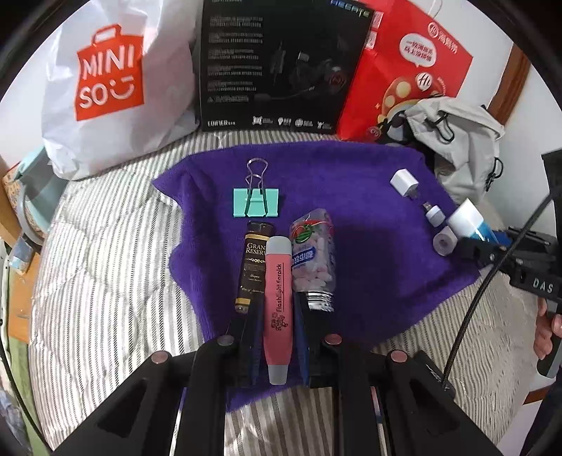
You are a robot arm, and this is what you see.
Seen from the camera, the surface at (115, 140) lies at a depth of 17.6 cm.
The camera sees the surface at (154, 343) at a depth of 13.5 cm.
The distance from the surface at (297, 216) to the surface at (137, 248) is 15.9 cm.
